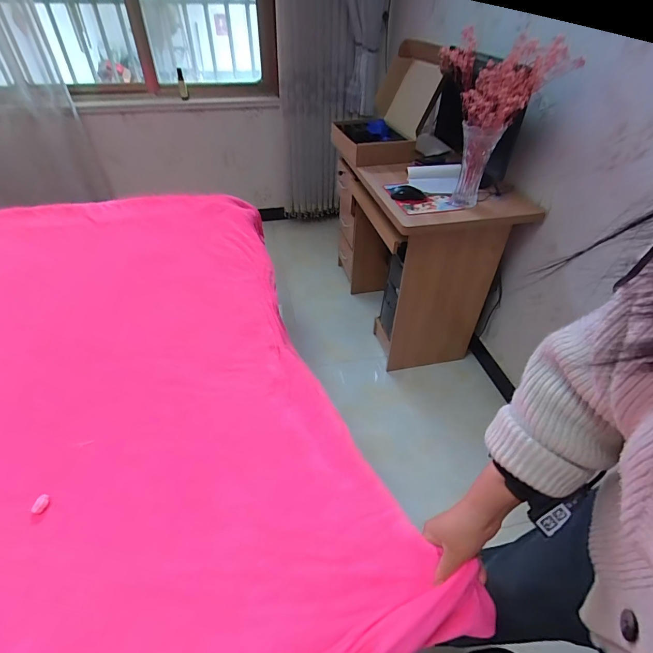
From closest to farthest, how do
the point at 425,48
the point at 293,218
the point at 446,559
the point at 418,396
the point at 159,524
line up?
1. the point at 446,559
2. the point at 159,524
3. the point at 425,48
4. the point at 418,396
5. the point at 293,218

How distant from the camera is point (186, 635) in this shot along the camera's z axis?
0.500 m

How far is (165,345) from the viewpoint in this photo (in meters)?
0.984

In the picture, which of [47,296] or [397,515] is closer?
[397,515]

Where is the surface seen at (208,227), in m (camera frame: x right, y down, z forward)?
(-0.457, -0.384, 1.439)

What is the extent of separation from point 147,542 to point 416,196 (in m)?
1.200

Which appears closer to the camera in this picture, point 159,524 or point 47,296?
point 159,524

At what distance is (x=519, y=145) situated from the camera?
1.187 m

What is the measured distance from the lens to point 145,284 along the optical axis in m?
1.196

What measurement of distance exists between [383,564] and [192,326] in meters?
0.778

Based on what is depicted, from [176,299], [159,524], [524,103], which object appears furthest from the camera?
[176,299]

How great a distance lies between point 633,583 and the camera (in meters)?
0.348

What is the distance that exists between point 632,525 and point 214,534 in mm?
522

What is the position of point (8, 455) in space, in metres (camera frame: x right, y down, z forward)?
(-0.668, 0.271, 0.779)

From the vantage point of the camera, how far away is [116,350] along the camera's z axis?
3.182ft

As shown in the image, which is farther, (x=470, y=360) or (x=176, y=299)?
(x=470, y=360)

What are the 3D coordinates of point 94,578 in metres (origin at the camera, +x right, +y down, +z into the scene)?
(-0.365, 0.397, 0.585)

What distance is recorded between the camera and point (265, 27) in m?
2.277

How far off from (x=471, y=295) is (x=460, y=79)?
2.774ft

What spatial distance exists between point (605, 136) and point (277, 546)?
1.183 m

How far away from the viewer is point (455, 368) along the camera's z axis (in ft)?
5.715

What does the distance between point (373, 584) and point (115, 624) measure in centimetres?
38.0

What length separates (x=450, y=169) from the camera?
134.1 cm
